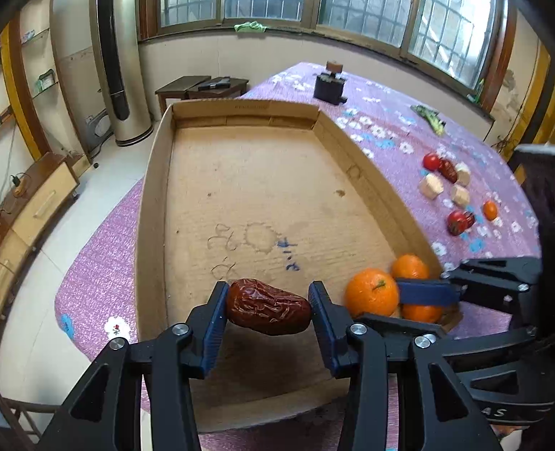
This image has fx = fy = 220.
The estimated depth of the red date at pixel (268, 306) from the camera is 10 centimetres.
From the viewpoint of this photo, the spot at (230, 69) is 126 centimetres away.
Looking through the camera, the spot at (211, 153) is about 22 centimetres away.
